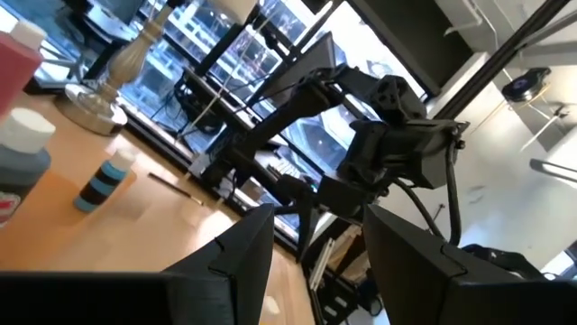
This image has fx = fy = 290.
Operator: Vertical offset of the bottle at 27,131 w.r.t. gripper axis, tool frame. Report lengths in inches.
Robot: 0.3 up
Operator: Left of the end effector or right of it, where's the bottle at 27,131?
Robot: left
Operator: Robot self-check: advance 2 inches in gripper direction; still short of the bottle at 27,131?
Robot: Yes
